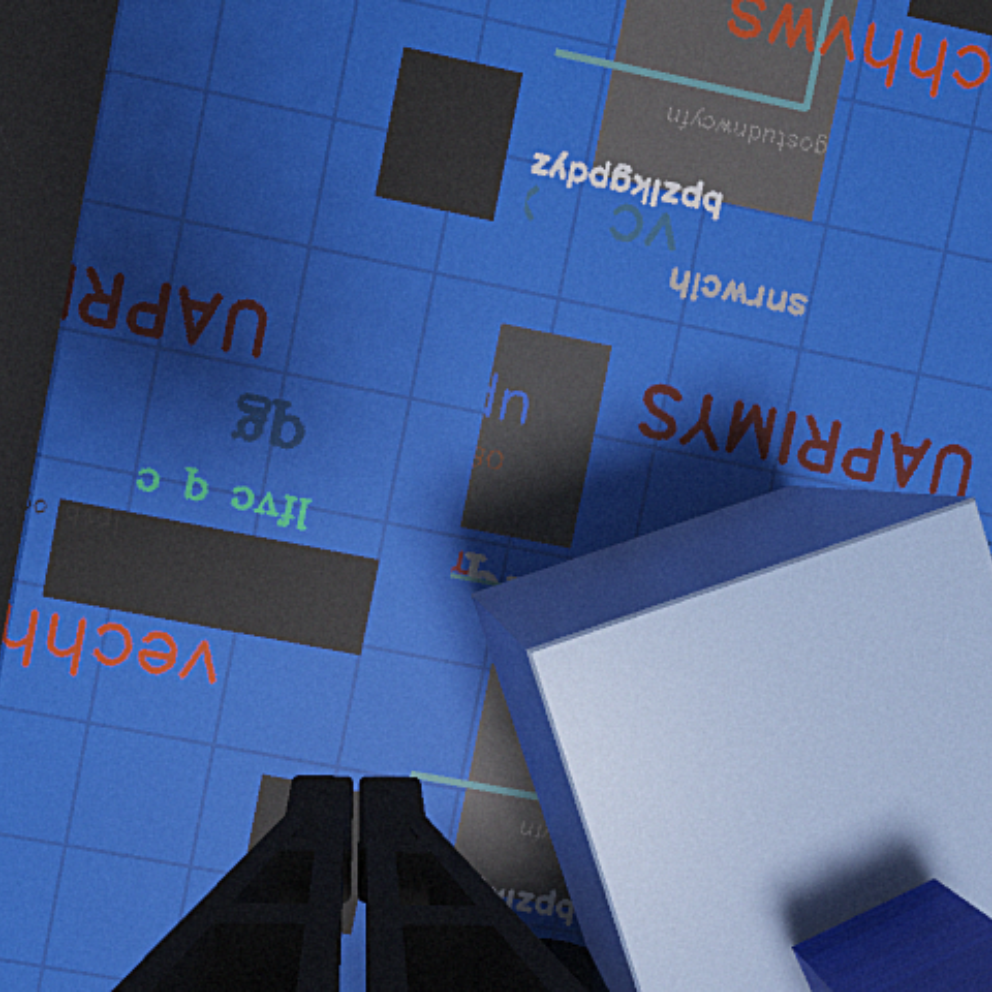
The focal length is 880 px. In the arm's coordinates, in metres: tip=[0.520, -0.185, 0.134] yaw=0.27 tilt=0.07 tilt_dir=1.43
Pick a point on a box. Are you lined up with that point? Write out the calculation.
Box: at (771, 730)
Where the gripper would land: (345, 625)
Gap right in the picture ≈ 0.089 m
Gap up in the picture ≈ -0.007 m
Picture right, in the arm's axes = (cos(yaw), sin(yaw)) = (cos(0.27), sin(0.27)) = (0.964, 0.267)
Picture up, in the arm's axes = (-sin(yaw), cos(yaw)) = (-0.267, 0.964)
Move = gap right * picture right + gap up * picture up = 0.089 * (0.964, 0.267) + (-0.007) * (-0.267, 0.964) = (0.088, 0.017) m
Target = tip + move = (0.520, -0.185) + (0.088, 0.017) = (0.608, -0.168) m
Length of the move = sqrt(0.088^2 + 0.017^2) = 0.090 m
Lined up (within 0.02 m)? 0.090 >= 0.02, so no
